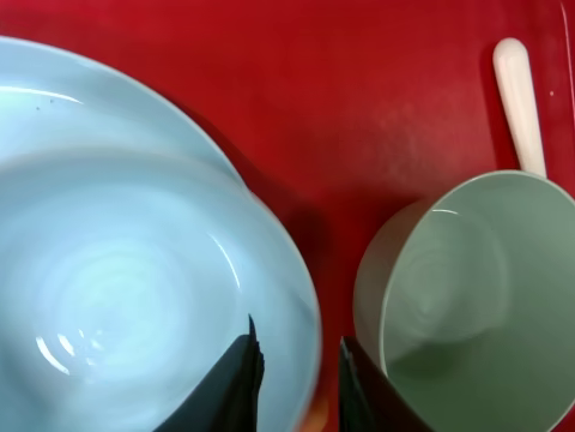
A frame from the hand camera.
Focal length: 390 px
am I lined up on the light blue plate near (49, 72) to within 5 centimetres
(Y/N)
N

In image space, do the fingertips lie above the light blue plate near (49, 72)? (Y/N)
N

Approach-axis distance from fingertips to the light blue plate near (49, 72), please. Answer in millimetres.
63 millimetres

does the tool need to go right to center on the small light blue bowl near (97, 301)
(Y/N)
N

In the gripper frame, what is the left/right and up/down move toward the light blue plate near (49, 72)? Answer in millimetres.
left 81 millimetres / up 59 millimetres

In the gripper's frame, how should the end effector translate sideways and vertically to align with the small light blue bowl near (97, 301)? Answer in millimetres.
left 75 millimetres / down 20 millimetres

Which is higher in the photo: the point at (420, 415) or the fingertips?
the fingertips

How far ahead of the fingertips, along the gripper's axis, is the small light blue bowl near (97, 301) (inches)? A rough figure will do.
2 inches

